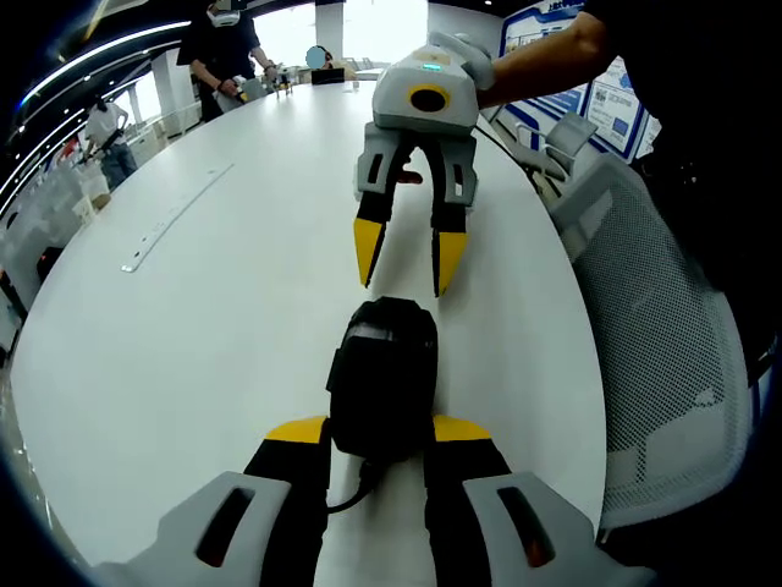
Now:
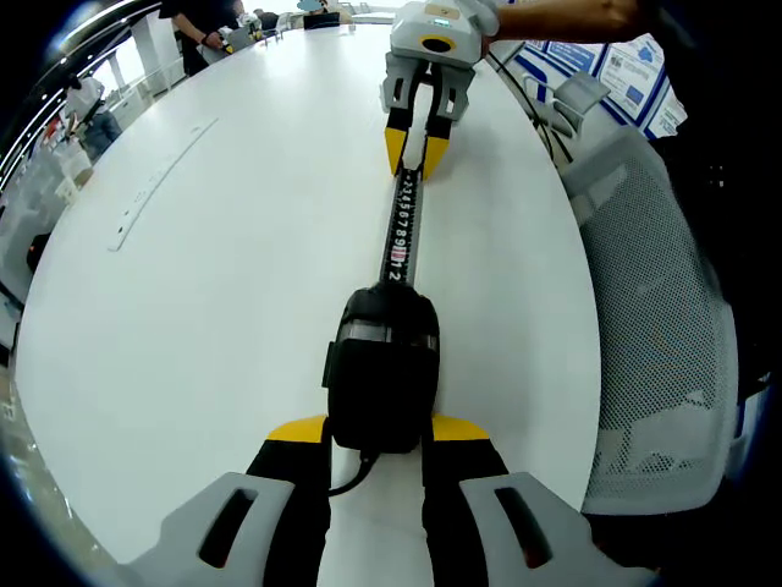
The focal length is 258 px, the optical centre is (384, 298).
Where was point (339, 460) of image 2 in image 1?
[338, 474]
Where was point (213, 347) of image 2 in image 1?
[219, 366]
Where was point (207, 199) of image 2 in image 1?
[221, 236]
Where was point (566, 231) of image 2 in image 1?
[557, 261]
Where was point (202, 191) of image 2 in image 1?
[217, 228]
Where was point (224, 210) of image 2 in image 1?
[237, 246]
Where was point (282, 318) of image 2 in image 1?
[289, 342]
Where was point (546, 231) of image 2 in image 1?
[537, 262]
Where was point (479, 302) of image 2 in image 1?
[475, 328]
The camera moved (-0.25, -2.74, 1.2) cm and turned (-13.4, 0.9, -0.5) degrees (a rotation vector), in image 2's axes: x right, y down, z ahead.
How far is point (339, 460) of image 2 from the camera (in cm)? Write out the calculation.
In image 1: (338, 474)
Lens distortion: too large to triangulate
Estimated depth ≈ 14.9 cm
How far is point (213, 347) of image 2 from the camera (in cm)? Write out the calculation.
In image 1: (219, 366)
Lens distortion: too large to triangulate
Estimated depth ≈ 17.3 cm
